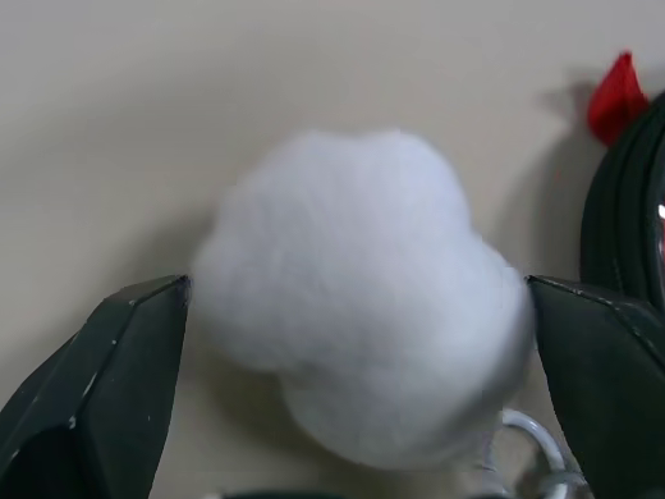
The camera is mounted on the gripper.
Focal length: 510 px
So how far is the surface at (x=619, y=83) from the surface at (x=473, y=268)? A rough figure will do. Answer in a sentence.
I get 10 cm.

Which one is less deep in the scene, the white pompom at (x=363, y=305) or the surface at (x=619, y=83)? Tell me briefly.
the white pompom at (x=363, y=305)

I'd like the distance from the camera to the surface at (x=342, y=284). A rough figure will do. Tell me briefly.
Approximately 8 cm.

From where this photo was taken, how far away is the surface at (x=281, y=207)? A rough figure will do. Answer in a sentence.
The camera is 8 cm from the surface at (x=281, y=207).

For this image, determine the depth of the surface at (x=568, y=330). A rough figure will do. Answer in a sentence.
Its depth is about 9 cm.

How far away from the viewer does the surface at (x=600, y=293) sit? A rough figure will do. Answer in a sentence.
The surface at (x=600, y=293) sits about 9 cm away.

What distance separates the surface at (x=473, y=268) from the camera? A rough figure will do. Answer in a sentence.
The depth is 9 cm.

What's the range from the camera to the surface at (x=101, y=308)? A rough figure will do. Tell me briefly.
8 cm from the camera.

